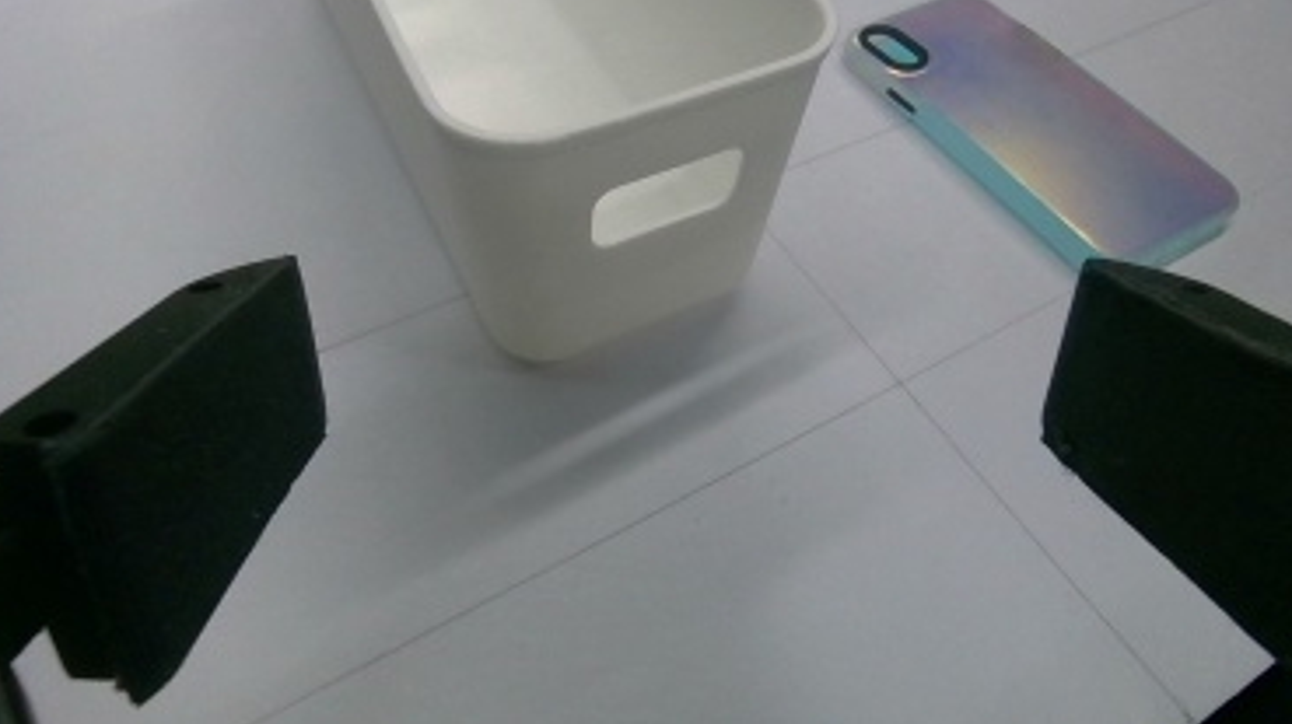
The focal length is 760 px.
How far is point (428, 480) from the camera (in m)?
0.209
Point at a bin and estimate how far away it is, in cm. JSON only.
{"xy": [593, 124], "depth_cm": 15.1}
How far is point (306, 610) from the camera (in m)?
0.188
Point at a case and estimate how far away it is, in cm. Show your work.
Position in the image: (1048, 124)
Endpoints: (890, 16), (1188, 255)
Size in pixels = sqrt((1188 - 890)^2 + (255 - 16)^2) = 382 px
Real size: about 14.7 cm
Depth = focal length * real size / size in pixels = 760 * 14.7 / 382 = 29.2 cm
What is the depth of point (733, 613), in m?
0.191
